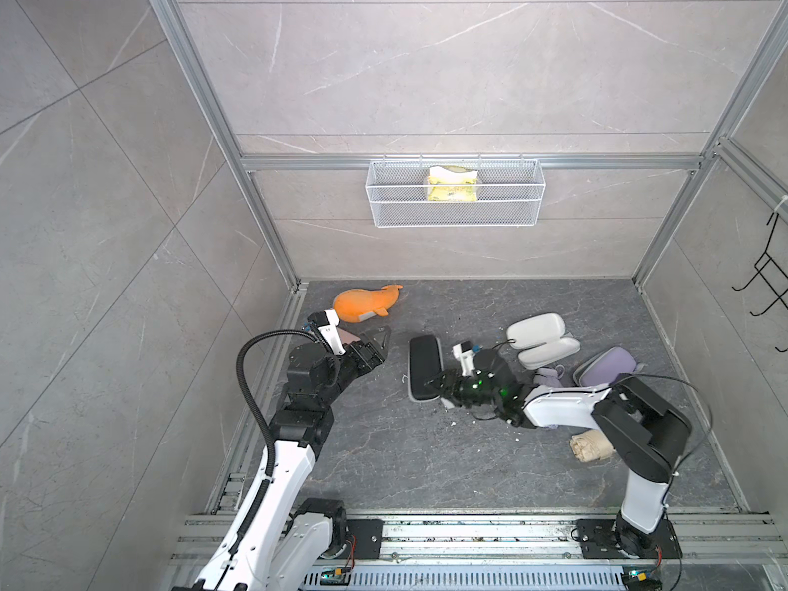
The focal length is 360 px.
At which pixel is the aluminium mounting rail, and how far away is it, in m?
(701, 539), 0.767 m
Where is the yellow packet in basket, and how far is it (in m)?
(445, 183), 0.888 m
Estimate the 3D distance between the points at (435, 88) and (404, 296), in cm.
59.9
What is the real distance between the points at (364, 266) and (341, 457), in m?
0.614
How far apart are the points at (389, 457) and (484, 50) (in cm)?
92.1
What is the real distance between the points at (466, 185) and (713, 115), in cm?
60.9
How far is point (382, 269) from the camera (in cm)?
124.3
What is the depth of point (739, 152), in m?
0.835
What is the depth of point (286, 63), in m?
0.779
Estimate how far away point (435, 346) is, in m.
0.918
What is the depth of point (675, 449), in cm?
48.6
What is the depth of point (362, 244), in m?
1.159
